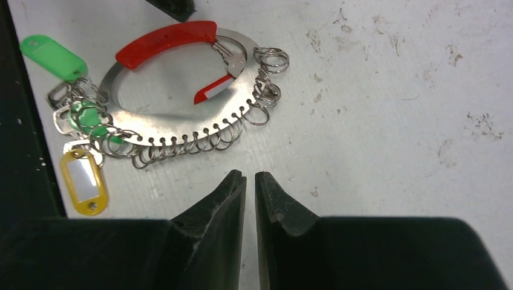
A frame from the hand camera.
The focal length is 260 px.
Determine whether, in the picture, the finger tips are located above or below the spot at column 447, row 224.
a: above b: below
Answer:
a
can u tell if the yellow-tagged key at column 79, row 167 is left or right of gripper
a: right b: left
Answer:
b
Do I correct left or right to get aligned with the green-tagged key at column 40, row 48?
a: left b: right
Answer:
a
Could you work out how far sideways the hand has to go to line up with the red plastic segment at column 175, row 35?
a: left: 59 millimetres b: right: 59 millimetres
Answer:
a
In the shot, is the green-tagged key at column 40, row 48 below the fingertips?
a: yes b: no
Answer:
b
